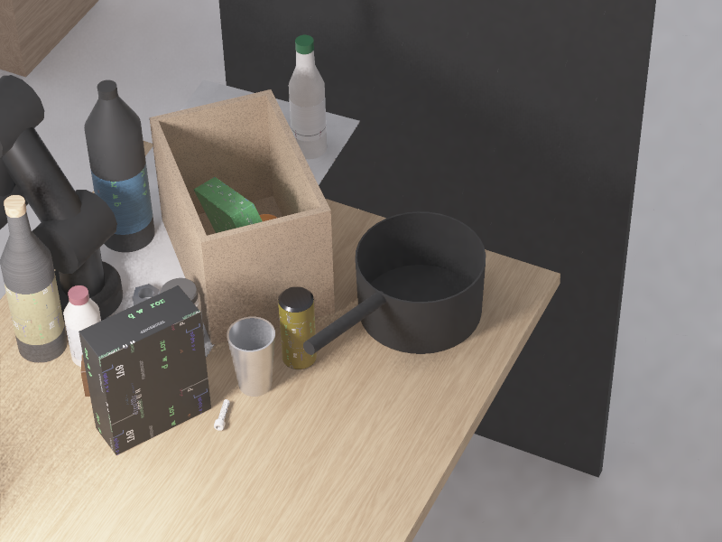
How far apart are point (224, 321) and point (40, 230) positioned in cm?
31.0

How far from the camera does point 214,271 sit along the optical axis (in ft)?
9.232

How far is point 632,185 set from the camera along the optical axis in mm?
3275

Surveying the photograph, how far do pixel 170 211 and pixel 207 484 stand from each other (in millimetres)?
494

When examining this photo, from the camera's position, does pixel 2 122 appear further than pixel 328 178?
No

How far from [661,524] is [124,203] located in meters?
1.372

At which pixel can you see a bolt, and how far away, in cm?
(222,416), 280.4 cm

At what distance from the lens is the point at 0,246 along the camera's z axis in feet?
14.257

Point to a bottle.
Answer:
(308,101)

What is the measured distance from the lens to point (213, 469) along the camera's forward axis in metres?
2.749

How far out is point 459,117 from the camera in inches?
131.86

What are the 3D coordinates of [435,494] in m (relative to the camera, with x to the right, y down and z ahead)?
(0.107, 0.322, 2.723)

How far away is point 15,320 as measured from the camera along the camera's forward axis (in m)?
2.851

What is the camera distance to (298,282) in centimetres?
289.0

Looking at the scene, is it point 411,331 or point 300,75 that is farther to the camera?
point 300,75

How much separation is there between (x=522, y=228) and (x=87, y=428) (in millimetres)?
1009

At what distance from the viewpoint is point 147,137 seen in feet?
15.112

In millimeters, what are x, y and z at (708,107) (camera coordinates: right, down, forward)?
(853, -403, 4652)
